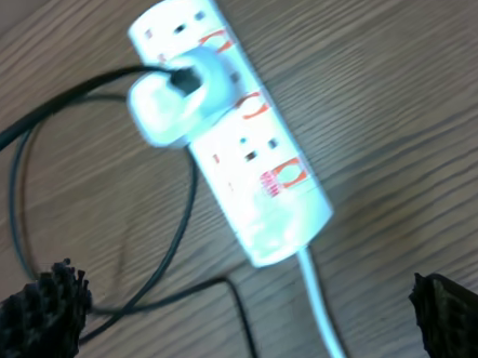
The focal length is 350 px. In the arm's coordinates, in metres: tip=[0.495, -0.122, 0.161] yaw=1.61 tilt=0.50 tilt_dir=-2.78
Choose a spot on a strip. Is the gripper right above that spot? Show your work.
Strip: at (280, 223)
Going straight down, the gripper lands at: (294, 222)
Offset right in the image ≈ -0.010 m
Offset up in the image ≈ -0.002 m
Image right, in the arm's axes = (cos(yaw), sin(yaw)) = (cos(1.61), sin(1.61)) = (-0.039, 0.999)
Image up, in the arm's axes = (-sin(yaw), cos(yaw)) = (-0.999, -0.039)
Move = offset right × image right + offset up × image up = -0.010 × (-0.039, 0.999) + (-0.002) × (-0.999, -0.039) = (0.002, -0.010) m
Target = tip + move = (0.495, -0.122) + (0.002, -0.010) = (0.497, -0.132) m
Distance to move = √(0.002² + (-0.010)²) = 0.010 m
Lined up (within 0.02 m)? 0.010 < 0.02, so yes
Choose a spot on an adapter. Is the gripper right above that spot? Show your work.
Adapter: at (169, 104)
Going straight down, the gripper lands at: (294, 222)
Offset right in the image ≈ -0.079 m
Offset up in the image ≈ 0.077 m
Image right, in the arm's axes = (cos(yaw), sin(yaw)) = (cos(1.61), sin(1.61)) = (-0.039, 0.999)
Image up, in the arm's axes = (-sin(yaw), cos(yaw)) = (-0.999, -0.039)
Move = offset right × image right + offset up × image up = -0.079 × (-0.039, 0.999) + 0.077 × (-0.999, -0.039) = (-0.074, -0.082) m
Target = tip + move = (0.495, -0.122) + (-0.074, -0.082) = (0.421, -0.204) m
Distance to move = √((-0.074)² + (-0.082)²) = 0.110 m
Lined up (within 0.02 m)? 0.110 ≥ 0.02, so no
